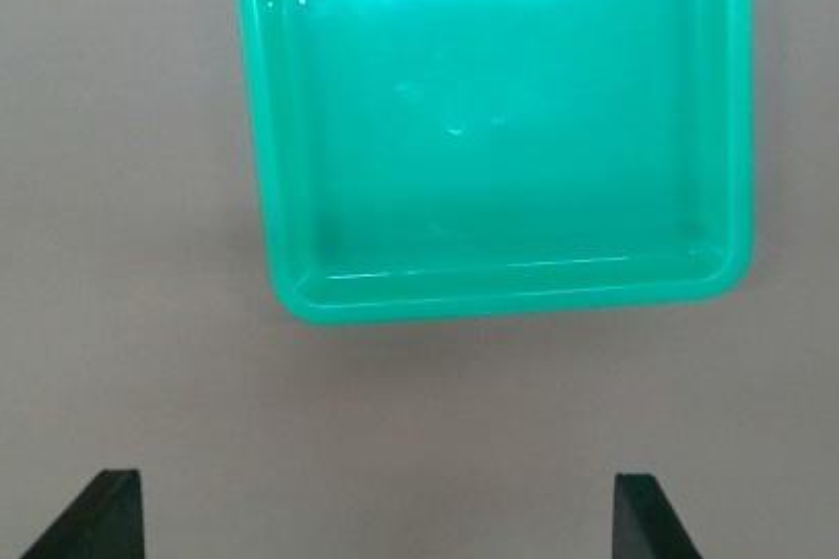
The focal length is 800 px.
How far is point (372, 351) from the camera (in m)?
0.604
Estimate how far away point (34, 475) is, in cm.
63.8
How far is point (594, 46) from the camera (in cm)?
54.7
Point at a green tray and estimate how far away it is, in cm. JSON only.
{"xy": [499, 106], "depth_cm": 55.7}
